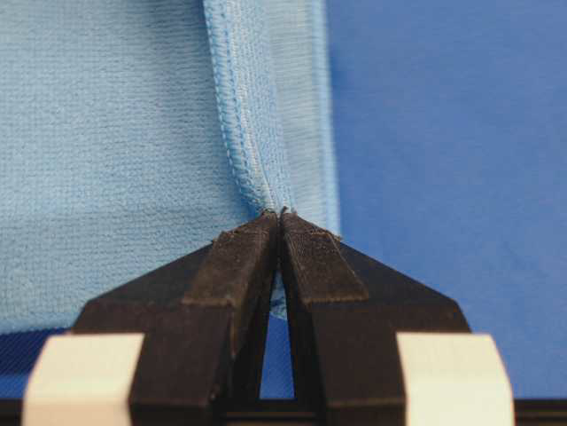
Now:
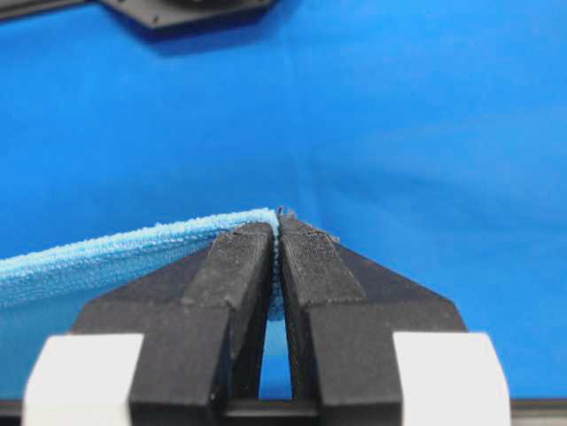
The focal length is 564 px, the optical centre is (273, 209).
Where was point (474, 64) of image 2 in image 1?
out of view
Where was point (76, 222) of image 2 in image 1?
out of view
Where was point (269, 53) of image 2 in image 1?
out of view
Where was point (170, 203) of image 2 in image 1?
out of view
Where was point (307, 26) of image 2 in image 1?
out of view
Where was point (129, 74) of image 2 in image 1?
out of view
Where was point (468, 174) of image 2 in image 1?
out of view
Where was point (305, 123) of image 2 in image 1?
out of view
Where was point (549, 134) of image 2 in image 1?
out of view
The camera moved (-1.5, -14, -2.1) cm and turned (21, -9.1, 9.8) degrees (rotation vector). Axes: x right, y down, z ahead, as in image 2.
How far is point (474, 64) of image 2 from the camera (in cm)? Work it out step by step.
Same point in image 1: out of view, so can't triangulate
Depth by eye ≈ 33.5 cm
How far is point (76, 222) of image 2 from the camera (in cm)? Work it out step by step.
Same point in image 1: out of view, so can't triangulate
Depth by eye ≈ 32.7 cm
